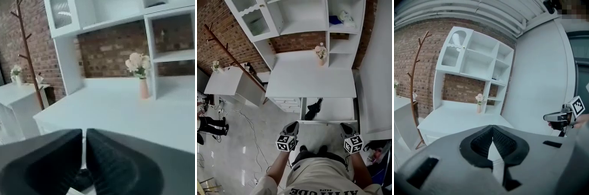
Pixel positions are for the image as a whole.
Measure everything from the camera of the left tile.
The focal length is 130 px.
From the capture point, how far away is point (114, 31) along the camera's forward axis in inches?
38.70

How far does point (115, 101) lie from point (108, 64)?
413 millimetres

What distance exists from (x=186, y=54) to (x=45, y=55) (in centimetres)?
145.5

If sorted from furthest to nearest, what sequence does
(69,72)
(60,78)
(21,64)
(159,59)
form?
1. (21,64)
2. (60,78)
3. (69,72)
4. (159,59)

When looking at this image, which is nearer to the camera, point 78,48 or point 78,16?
point 78,16

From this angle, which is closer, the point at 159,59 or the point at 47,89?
the point at 159,59

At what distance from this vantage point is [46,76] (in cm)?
164.0

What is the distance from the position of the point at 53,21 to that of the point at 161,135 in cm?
98.8

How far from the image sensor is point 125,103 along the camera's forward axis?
0.843m

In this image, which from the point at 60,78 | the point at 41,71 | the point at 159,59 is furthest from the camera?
the point at 41,71

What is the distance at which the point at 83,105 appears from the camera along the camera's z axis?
3.003 ft

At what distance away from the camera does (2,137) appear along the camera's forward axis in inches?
74.90

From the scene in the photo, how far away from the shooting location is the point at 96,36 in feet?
3.524

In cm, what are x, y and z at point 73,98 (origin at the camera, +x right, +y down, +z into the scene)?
(-18.9, 1.4, 104.9)

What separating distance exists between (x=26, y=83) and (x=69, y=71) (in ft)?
4.125

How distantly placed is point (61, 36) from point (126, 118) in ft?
2.636

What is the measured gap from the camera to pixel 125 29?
36.69 inches

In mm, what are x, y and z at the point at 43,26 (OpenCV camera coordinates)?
(-641, -818, 1311)

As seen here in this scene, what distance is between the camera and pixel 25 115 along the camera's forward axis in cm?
138.5

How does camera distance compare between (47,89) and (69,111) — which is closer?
(69,111)

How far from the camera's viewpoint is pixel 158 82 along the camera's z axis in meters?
0.929

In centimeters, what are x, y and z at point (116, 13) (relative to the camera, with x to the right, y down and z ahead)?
(15.2, -60.8, 83.9)

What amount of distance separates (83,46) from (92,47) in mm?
109
